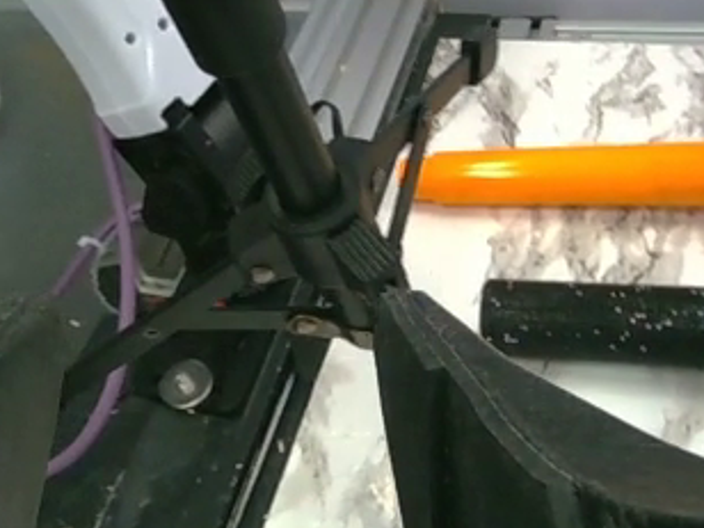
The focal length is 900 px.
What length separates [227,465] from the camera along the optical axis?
18.47 inches

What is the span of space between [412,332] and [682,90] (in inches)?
19.90

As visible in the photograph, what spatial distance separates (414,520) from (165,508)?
1.196ft

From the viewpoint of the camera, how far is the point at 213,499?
1.504 ft

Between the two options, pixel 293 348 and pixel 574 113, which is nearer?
pixel 293 348

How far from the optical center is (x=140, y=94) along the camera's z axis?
405 millimetres

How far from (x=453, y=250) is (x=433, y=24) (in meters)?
0.23

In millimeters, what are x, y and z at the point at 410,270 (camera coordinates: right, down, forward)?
(32, 3, 524)

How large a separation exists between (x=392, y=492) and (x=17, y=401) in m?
0.35

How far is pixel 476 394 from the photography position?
9.8cm

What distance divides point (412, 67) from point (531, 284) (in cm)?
25.2

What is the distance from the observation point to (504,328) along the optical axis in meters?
0.46

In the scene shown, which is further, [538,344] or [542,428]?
[538,344]

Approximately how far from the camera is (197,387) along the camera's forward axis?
1.610 ft

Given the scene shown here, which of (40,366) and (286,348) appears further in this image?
(286,348)

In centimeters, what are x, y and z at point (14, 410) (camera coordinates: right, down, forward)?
(-4.4, 1.9, 11.5)

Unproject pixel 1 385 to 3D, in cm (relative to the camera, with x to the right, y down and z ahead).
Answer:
(-4.3, 1.5, 10.8)

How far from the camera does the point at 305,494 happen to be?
45.1 cm

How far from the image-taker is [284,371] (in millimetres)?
501

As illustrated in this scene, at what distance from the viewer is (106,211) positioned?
0.60 m

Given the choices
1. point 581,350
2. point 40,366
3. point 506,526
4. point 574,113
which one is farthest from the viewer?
point 574,113

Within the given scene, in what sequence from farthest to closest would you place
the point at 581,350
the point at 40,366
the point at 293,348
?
1. the point at 293,348
2. the point at 581,350
3. the point at 40,366

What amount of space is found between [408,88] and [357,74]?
1.47 inches
